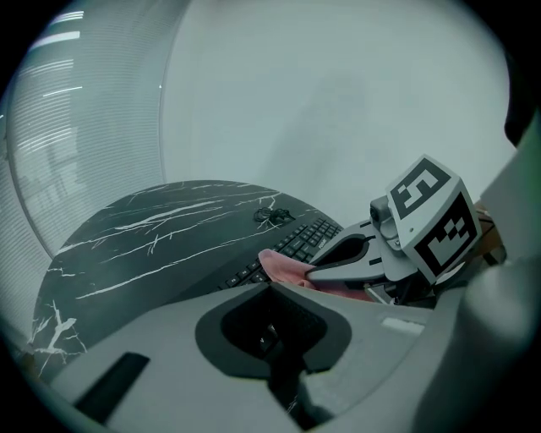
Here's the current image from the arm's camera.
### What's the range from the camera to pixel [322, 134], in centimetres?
Looks like 56.6 centimetres.

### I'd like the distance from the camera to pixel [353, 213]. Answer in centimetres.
Depth: 64.3 centimetres.

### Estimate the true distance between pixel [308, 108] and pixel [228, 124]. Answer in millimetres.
Somewhere around 524 millimetres.

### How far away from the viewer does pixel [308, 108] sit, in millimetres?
About 535 millimetres.

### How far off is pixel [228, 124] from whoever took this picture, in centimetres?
It's roughly 73.4 centimetres from the lens.

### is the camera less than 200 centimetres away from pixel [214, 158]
Yep

